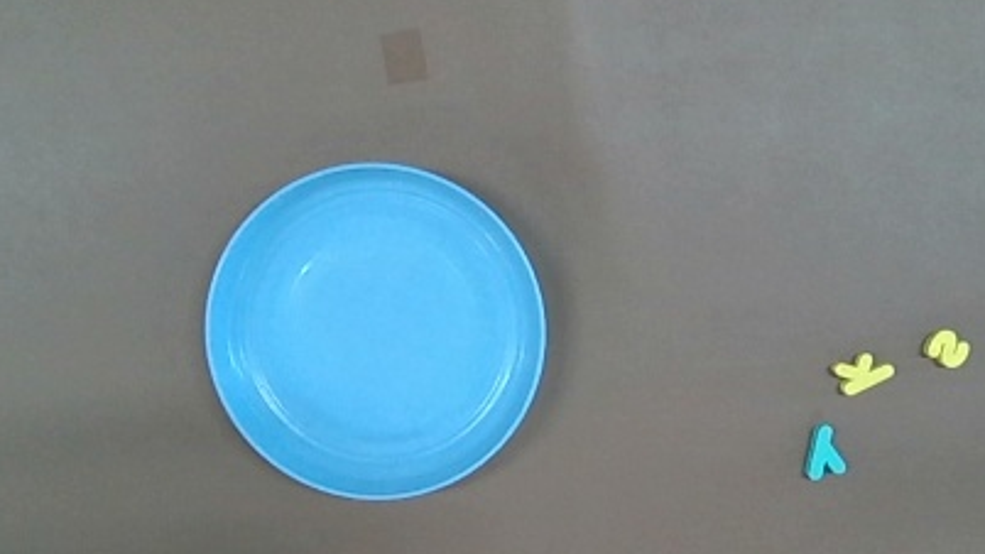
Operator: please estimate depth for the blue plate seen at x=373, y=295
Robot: Approximately 56.9 centimetres.
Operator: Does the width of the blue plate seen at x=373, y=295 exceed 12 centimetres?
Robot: Yes.
